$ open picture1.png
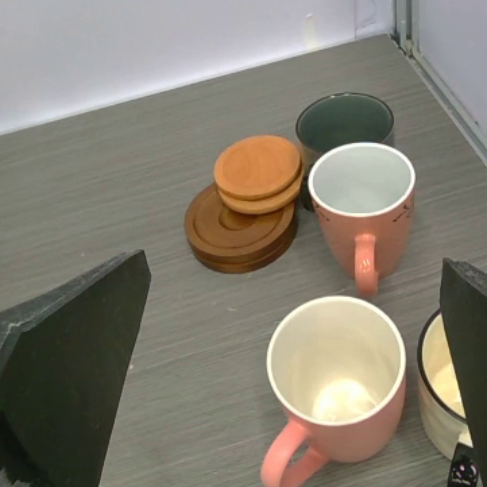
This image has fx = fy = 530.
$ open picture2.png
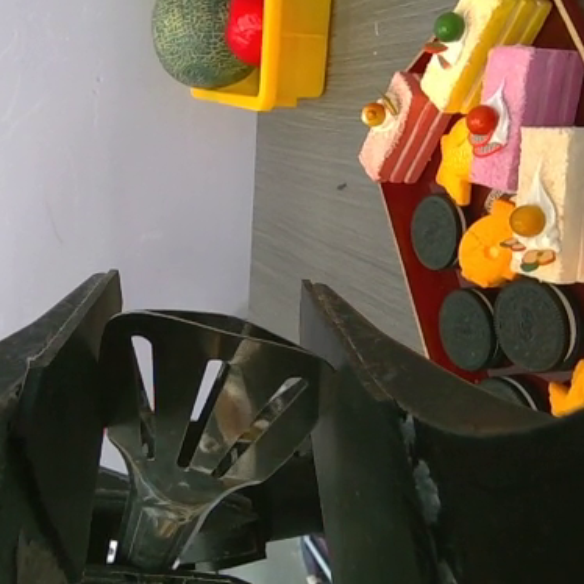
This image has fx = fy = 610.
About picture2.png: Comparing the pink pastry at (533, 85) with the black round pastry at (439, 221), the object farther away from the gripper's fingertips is the black round pastry.
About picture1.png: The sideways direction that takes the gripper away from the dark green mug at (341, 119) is left.
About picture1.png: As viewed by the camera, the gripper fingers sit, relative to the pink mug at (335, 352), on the left.
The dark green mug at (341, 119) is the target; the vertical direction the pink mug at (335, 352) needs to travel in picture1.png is up.
